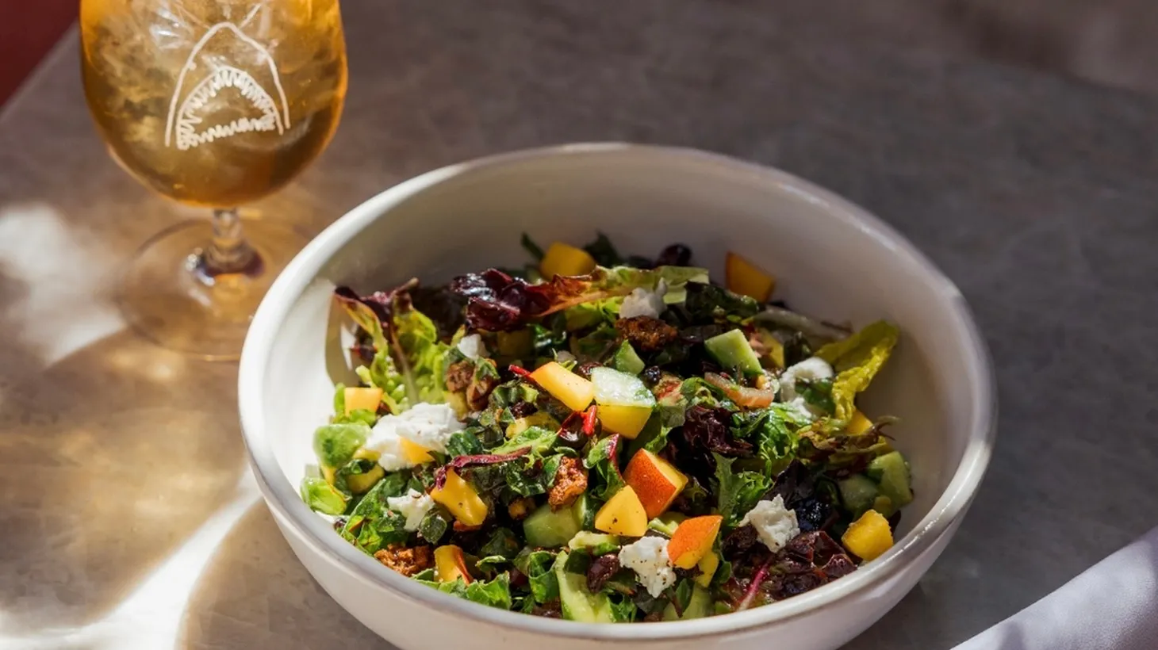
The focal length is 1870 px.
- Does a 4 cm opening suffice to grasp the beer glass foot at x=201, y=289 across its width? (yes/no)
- no
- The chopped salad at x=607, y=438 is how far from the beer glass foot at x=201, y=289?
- 19.8 cm
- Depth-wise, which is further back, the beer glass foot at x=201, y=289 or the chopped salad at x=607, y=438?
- the beer glass foot
